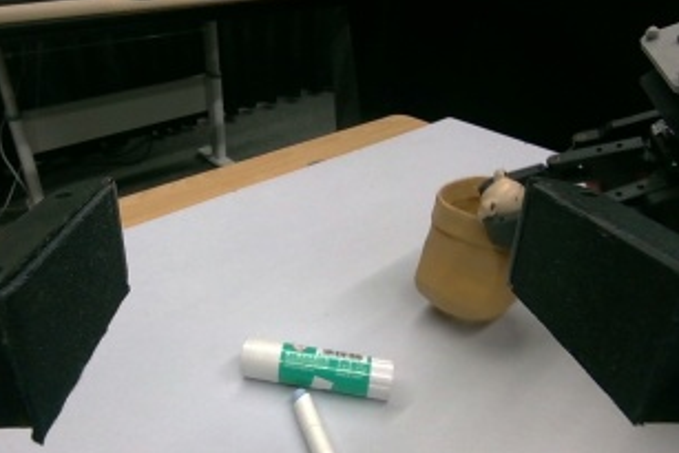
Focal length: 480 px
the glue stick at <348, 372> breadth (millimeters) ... 23
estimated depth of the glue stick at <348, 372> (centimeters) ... 29.8
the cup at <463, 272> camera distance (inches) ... 12.6
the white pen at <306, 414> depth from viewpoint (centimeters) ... 28.7
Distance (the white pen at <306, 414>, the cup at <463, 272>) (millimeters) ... 138
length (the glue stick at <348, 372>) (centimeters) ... 9.4
